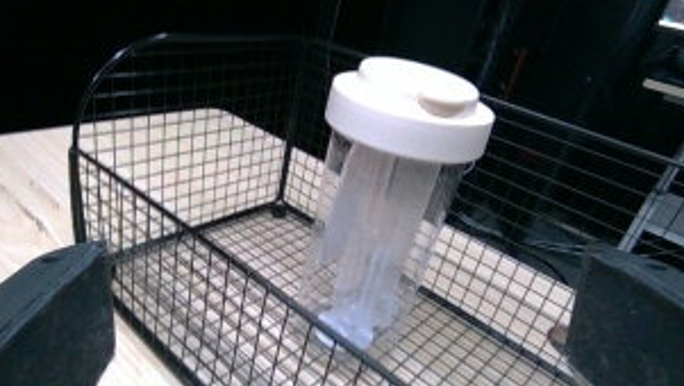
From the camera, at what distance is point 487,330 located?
38.6cm

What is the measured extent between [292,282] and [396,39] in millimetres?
1454

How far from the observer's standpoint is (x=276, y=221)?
465mm

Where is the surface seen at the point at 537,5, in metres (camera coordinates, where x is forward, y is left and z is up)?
(1.586, -0.581, 0.562)

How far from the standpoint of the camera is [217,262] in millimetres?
385

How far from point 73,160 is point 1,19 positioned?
3.160ft

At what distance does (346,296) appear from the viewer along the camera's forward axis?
28.0 cm

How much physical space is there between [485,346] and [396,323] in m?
0.107

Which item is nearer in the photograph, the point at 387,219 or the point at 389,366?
the point at 387,219

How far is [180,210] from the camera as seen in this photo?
1.481 feet

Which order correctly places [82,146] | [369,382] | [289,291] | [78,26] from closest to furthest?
[369,382]
[289,291]
[82,146]
[78,26]

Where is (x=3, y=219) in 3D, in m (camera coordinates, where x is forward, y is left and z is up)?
(0.374, 0.276, -0.021)

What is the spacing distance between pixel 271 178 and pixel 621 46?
4.323ft

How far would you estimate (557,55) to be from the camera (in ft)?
5.154

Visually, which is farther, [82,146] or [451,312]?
[82,146]

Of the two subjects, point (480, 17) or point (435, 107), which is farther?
point (480, 17)

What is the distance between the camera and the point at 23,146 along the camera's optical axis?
0.493 metres

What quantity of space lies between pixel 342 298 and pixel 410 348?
9.4cm

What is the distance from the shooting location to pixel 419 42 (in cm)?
166.2

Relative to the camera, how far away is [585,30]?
1.508 meters

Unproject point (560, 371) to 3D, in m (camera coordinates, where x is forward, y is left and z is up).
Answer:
(0.354, -0.151, -0.125)

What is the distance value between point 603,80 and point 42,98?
1507 mm

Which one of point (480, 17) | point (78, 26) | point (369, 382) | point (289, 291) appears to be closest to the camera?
point (369, 382)
